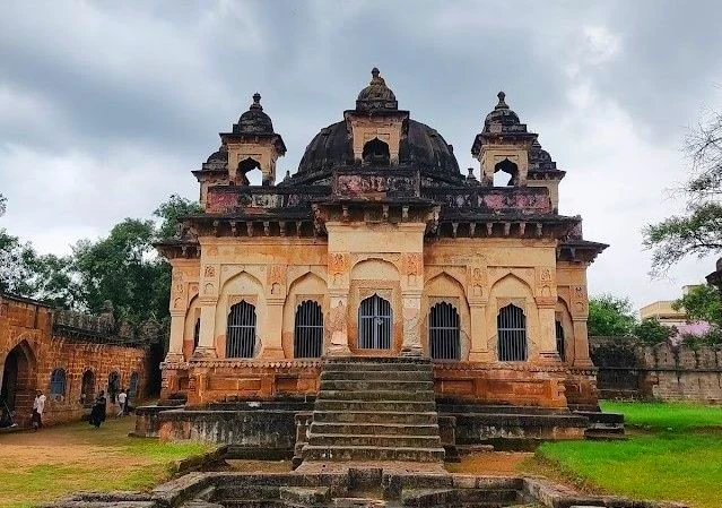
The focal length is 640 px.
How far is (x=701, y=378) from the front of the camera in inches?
1303

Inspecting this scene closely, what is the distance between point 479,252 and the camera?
18.3 metres

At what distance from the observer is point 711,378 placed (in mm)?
33125

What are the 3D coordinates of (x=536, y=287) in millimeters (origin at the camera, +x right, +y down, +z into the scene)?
(4919, 952, 17875)

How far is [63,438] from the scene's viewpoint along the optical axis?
62.3 ft

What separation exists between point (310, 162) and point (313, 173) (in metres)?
1.04

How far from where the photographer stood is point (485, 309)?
18.0m

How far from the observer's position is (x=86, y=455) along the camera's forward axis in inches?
541

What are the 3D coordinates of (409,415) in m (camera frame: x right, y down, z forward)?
(1.06, 3.51, 13.83)

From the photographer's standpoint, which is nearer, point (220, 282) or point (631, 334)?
point (220, 282)

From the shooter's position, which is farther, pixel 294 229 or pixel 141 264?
pixel 141 264

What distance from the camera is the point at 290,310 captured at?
18359 mm

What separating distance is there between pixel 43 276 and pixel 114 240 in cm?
597

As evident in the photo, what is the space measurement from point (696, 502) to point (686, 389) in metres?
28.0

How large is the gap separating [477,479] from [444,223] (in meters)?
8.73

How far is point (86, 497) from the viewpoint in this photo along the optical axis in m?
8.45

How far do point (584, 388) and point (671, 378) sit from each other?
49.7ft

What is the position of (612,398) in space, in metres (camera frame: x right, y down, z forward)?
(13.03, 7.48, 32.91)

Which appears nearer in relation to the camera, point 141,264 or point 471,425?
point 471,425

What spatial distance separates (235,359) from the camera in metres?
17.9

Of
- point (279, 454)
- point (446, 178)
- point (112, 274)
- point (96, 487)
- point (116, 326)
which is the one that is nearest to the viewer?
point (96, 487)

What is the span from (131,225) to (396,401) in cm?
3210

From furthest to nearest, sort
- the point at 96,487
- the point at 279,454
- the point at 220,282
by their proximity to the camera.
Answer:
the point at 220,282 > the point at 279,454 > the point at 96,487
